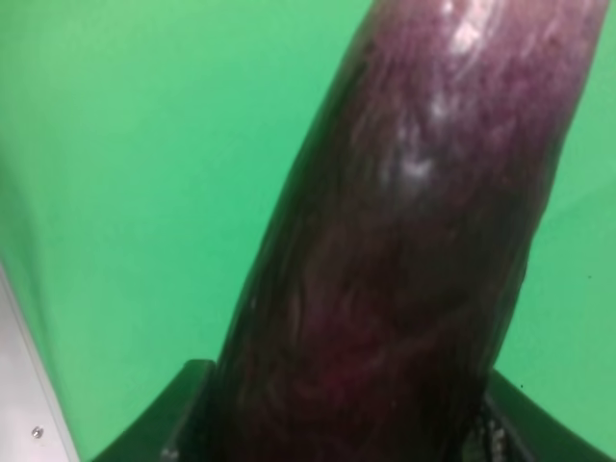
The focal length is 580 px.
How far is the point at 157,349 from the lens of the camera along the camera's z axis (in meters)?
0.31

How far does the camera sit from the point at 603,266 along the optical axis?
1.056 ft

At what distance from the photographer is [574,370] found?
0.32 meters

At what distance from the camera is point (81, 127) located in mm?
313

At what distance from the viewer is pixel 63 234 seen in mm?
310

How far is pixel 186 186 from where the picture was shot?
1.032ft

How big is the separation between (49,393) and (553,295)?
0.900 ft

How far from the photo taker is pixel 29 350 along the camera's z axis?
0.31 metres

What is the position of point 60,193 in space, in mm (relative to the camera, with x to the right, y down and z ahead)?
(-130, -22, 311)

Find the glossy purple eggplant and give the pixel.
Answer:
(414, 250)

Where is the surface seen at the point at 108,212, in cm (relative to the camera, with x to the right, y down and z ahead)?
(-10.6, -1.2, 31.2)

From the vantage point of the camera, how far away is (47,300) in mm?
308

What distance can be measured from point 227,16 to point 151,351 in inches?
7.32

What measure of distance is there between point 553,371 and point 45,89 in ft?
1.03

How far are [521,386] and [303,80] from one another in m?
0.20
